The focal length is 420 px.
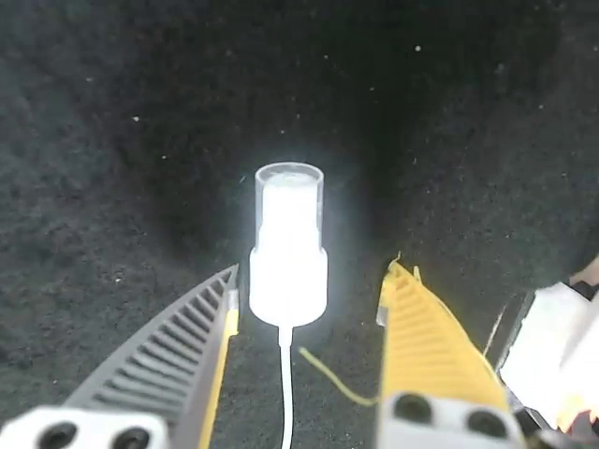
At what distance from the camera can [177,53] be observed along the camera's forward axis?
0.337ft

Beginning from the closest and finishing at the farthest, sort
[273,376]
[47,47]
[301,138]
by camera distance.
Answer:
[47,47]
[301,138]
[273,376]

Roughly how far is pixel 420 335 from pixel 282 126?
0.212 ft

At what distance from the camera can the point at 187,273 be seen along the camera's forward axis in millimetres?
131

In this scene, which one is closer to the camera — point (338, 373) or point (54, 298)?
point (54, 298)

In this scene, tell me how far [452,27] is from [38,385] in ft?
0.545

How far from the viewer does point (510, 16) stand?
0.116m

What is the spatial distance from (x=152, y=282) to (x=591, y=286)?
168mm

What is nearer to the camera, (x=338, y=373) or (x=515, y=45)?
(x=515, y=45)

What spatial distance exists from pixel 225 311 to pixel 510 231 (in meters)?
0.106

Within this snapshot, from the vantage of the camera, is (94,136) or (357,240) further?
(357,240)

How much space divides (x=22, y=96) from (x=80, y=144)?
1.6 cm

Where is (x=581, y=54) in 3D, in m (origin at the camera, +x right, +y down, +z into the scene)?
(0.087, -0.049, 0.126)

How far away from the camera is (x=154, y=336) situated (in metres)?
0.098

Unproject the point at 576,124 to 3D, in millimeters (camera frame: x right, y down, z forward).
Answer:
(93, -30, 137)

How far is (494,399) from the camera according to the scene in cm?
8.0

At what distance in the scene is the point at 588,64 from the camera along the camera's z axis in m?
0.128

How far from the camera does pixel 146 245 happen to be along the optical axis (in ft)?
0.405

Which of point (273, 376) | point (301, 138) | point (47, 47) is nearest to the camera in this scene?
point (47, 47)

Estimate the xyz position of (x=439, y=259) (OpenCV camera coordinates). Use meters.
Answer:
(0.054, 0.015, 0.152)

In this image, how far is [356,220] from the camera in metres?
0.137

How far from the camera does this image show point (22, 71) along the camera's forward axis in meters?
0.097
